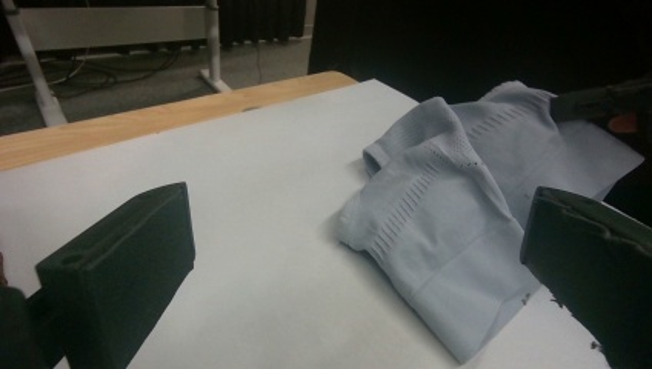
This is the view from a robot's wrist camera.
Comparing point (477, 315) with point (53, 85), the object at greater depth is point (53, 85).
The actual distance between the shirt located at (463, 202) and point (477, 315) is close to 0.095 m.
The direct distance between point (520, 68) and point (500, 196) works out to 0.587 m.
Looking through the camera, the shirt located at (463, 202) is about 0.297 m away.
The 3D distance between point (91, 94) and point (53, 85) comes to 0.184 m.
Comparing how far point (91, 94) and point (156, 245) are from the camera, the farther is point (91, 94).
